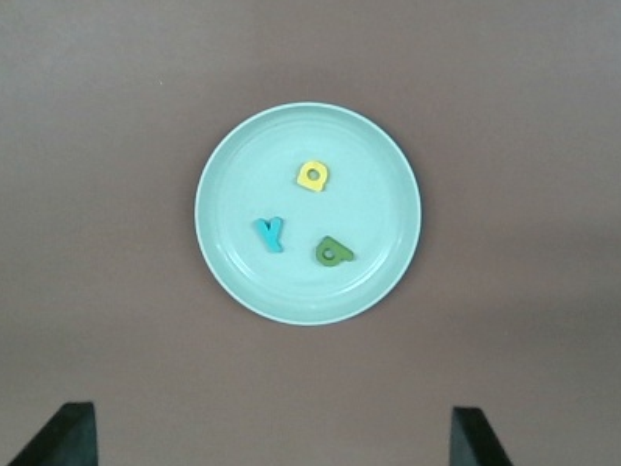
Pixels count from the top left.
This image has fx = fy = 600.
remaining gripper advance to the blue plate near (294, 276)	393 mm.
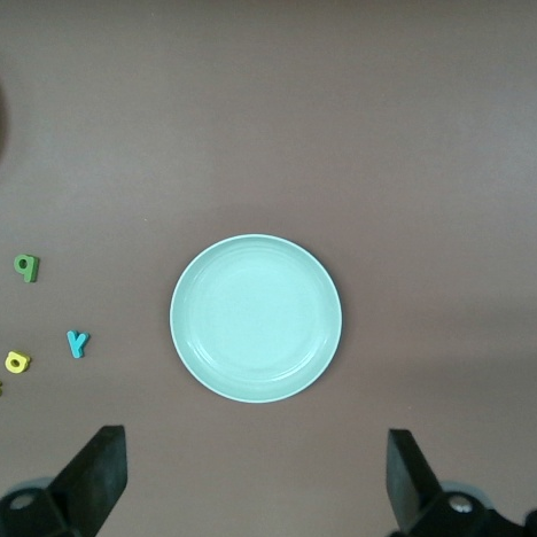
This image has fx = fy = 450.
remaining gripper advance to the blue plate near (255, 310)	369 mm.
